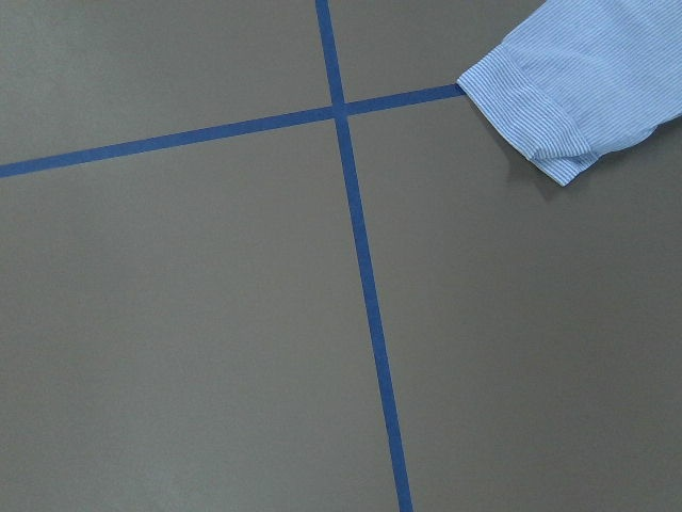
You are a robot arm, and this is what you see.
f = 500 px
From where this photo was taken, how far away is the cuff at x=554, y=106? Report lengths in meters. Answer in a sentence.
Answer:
Measured from the camera, the cuff at x=554, y=106 is 0.373 meters away.
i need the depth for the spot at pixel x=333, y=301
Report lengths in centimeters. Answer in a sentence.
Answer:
Relative to the camera, the spot at pixel x=333, y=301 sits at a depth of 38.5 centimeters.
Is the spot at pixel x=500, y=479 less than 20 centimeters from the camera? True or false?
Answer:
False.
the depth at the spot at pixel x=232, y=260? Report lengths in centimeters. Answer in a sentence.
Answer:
The spot at pixel x=232, y=260 sits 38.9 centimeters from the camera.
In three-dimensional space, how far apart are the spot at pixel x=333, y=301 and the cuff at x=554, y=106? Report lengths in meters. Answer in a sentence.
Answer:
Measured in 3D, the distance from the spot at pixel x=333, y=301 to the cuff at x=554, y=106 is 0.224 meters.
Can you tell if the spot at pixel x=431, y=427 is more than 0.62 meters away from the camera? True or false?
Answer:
False.
